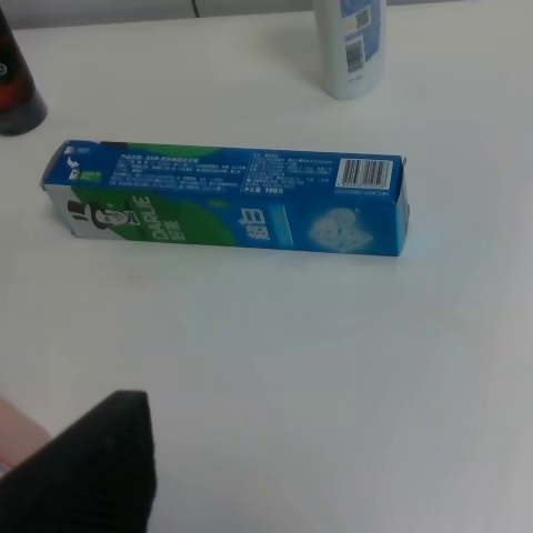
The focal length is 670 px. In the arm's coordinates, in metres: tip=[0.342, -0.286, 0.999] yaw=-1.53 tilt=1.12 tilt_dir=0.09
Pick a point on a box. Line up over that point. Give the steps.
Box: pixel (159, 193)
Going straight down, the gripper lands: below the picture
Error right in the picture ≈ -0.140 m
Error up in the picture ≈ 0.276 m
Picture right, in the arm's axes = (cos(yaw), sin(yaw)) = (cos(-1.53), sin(-1.53)) = (0.041, -0.999)
Picture up, in the arm's axes = (-sin(yaw), cos(yaw)) = (0.999, 0.041)
Move = error right × picture right + error up × picture up = -0.140 × (0.041, -0.999) + 0.276 × (0.999, 0.041) = (0.270, 0.151) m
Goal = tip + move = (0.342, -0.286) + (0.270, 0.151) = (0.612, -0.135) m
Distance to move = √(0.270² + 0.151²) = 0.309 m
Lined up to begin with (within 0.02 m)? 0.309 ≥ 0.02, so no
